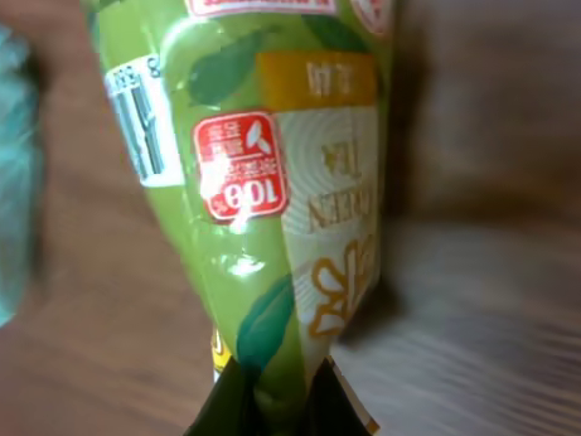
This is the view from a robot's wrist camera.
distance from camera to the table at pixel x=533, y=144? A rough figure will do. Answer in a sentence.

The distance from the camera to the table at pixel x=533, y=144 is 10 centimeters.

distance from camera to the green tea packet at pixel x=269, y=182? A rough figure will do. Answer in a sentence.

The distance from the camera to the green tea packet at pixel x=269, y=182 is 6 centimeters.

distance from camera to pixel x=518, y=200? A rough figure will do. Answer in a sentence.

The distance from the camera to pixel x=518, y=200 is 11 centimeters.

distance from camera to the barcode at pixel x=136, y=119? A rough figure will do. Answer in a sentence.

The distance from the camera to the barcode at pixel x=136, y=119 is 7 centimeters.

